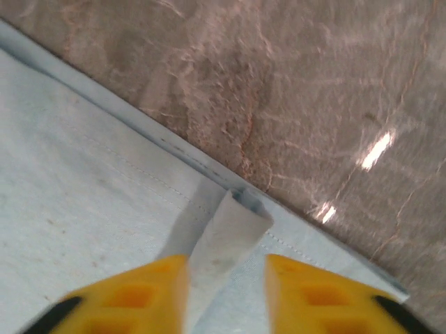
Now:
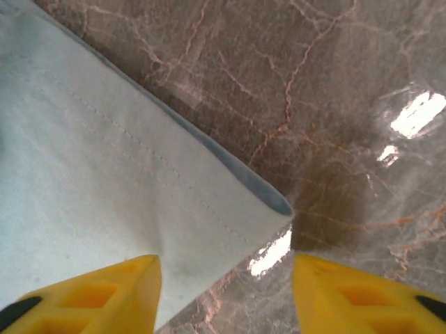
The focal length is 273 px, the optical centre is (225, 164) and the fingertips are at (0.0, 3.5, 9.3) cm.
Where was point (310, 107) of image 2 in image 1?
[411, 224]
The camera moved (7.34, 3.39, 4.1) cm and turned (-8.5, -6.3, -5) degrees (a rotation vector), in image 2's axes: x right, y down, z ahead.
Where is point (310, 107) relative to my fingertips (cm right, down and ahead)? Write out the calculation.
Match in image 1: (411, 224)
Lens distortion: small
With the camera's turn undone = (411, 224) rotated by (8.5, 6.3, 5) degrees = (448, 204)
Shift in x = 448 − 310 = 138 px
Pixels from centre = 448 − 225 = 223 px
Depth = (focal length × move right − pixels from centre × move ahead) ÷ shift = (273 × 7.34 − 223 × 4.1) ÷ 138 = (2003.82 − 914.3) ÷ 138 = 1089.52 ÷ 138 = 7.9 cm
Right of the camera = (x − centre x) × depth ÷ focal length = (310 − 225) × 7.9 ÷ 273 = 2.5 cm
Down from the camera = (y − centre y) × depth ÷ focal length = (107 − 164) × 7.9 ÷ 273 = -1.6 cm
From the fingertips = (right, down, depth) − fingertips = (2.5, -1.6, 7.9) − (0.0, 3.5, 9.3) = (2.5, -5.1, -1.4) cm
Between the fingers? no
